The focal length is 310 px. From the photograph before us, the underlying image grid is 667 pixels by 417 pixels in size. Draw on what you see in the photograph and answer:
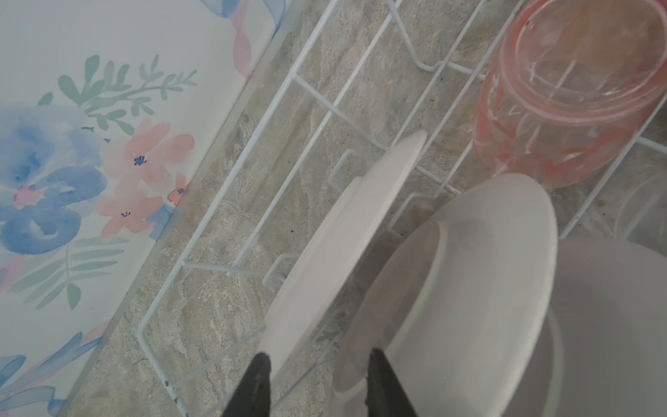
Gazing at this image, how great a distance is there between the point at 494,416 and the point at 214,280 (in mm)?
309

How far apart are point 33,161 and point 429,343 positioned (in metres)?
0.343

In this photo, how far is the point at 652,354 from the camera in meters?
0.105

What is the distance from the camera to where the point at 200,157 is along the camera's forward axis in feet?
1.273

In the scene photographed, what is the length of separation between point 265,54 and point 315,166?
166 mm

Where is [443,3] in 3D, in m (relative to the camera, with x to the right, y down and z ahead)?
(0.097, -0.173, 0.277)

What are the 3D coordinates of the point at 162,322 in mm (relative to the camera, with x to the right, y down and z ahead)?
(-206, 127, 365)

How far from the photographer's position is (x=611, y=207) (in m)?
0.220

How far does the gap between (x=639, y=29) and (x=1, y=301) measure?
52.0 centimetres

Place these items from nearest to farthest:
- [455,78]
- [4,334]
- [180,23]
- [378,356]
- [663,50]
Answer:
[378,356], [663,50], [455,78], [180,23], [4,334]

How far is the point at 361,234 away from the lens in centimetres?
11.4

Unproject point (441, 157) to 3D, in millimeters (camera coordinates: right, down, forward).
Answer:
(88, -40, 263)

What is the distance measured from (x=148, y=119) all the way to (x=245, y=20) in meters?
0.148

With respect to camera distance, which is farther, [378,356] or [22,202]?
[22,202]

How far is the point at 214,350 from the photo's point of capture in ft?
1.081

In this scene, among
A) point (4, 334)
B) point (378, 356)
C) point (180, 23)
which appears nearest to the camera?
point (378, 356)

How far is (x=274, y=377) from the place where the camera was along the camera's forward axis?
0.116 metres

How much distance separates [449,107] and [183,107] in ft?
0.909

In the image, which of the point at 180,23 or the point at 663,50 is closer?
the point at 663,50

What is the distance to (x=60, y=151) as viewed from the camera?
26.8 centimetres

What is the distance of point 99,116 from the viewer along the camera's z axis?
0.909 ft

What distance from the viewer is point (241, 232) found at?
1.097 ft

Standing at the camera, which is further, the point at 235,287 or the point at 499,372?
the point at 235,287
